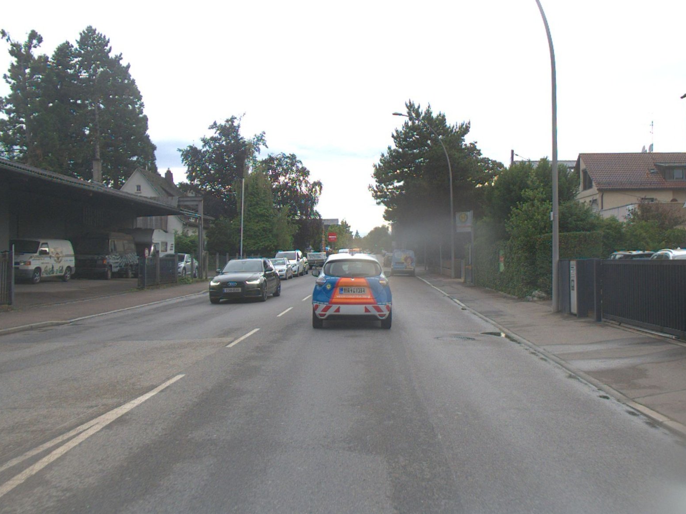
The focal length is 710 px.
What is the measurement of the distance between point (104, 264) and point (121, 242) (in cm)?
249

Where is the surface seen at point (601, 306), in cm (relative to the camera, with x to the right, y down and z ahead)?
(663, 122, 1801)

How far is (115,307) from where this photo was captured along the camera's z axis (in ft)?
73.2

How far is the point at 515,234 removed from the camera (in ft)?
79.6

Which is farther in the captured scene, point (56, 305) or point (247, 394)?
point (56, 305)

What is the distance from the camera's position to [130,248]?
4080 cm

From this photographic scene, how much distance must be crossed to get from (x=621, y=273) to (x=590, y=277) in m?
2.02

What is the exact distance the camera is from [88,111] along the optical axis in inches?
2772

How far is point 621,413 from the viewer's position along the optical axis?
23.0 ft

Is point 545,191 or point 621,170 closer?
point 545,191

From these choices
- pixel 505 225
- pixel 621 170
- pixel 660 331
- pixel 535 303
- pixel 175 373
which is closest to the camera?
pixel 175 373

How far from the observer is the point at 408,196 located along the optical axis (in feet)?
181

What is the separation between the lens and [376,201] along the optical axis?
5678 centimetres

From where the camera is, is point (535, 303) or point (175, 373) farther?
point (535, 303)

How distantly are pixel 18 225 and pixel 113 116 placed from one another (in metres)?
37.6

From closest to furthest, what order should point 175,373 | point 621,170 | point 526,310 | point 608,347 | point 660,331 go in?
point 175,373
point 608,347
point 660,331
point 526,310
point 621,170

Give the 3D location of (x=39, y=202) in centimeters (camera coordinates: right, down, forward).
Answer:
(-1483, -251, 3548)

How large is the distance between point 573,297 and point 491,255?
12214mm

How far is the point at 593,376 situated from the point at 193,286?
1083 inches

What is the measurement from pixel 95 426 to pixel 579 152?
6451 centimetres

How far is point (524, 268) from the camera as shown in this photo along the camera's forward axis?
22830 millimetres

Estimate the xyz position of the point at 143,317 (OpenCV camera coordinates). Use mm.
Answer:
(-5306, 1537, 19194)

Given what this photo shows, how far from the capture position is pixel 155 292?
29483 mm
